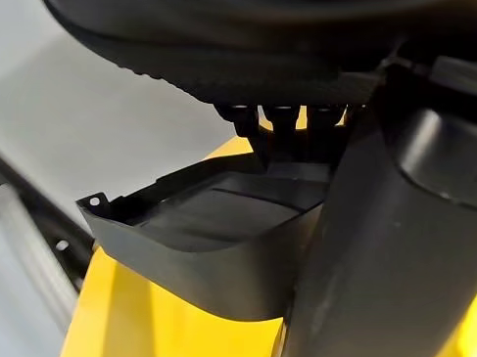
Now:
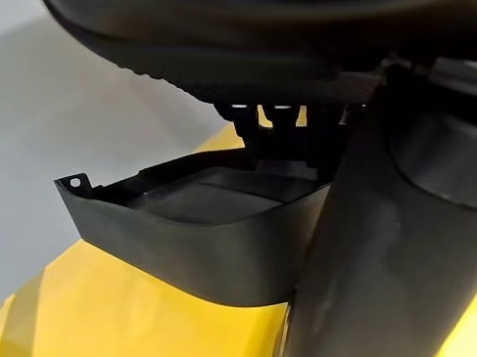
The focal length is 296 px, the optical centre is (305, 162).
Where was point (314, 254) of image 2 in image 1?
on the gripper
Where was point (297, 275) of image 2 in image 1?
on the gripper
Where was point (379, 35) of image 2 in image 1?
on the gripper
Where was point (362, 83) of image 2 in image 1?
on the gripper
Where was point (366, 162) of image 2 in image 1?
on the gripper
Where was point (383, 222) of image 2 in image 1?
on the gripper
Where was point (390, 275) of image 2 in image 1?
on the gripper
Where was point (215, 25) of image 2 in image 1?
on the gripper
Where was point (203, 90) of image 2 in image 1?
on the gripper
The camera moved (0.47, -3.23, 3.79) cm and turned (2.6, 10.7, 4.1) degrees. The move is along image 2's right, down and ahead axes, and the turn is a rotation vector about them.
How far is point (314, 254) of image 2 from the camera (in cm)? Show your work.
Same point in image 1: it moves with the camera, so can't triangulate
Depth by eye ≈ 7.0 cm
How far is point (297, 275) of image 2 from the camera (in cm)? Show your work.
Same point in image 1: it moves with the camera, so can't triangulate
Depth by eye ≈ 9.4 cm
